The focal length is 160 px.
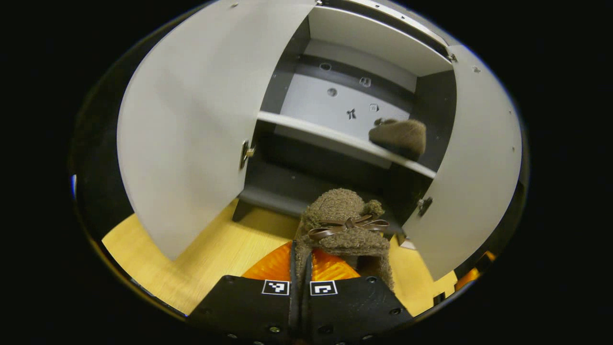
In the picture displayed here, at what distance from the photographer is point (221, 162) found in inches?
9.17

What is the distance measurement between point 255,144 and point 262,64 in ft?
0.76

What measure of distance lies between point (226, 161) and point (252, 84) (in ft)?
0.56

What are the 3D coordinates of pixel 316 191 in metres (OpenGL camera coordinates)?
(0.032, -0.060, -0.449)

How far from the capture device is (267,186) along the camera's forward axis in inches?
15.60

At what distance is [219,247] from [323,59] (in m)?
0.79

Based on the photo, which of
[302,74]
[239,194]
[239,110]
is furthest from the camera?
[302,74]

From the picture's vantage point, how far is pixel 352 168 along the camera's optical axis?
1.922 feet

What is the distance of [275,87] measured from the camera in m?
0.38

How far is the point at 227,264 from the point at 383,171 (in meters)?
0.64

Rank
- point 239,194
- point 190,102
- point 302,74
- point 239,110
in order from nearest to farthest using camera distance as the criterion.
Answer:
point 190,102
point 239,110
point 239,194
point 302,74

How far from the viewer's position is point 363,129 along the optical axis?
1.842ft

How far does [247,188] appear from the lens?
356 millimetres

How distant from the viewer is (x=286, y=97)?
53.5cm

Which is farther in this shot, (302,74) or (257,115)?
(302,74)

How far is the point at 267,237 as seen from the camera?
14.37 inches

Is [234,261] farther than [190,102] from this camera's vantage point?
Yes

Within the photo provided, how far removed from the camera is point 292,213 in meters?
0.33

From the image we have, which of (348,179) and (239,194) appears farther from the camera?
(348,179)

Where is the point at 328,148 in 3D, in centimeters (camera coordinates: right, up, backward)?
(8.6, 10.8, -56.5)

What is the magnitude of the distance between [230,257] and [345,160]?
524 millimetres

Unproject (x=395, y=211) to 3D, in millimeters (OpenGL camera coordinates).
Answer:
(296, -141, -433)

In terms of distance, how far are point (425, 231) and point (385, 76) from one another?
64.1 centimetres
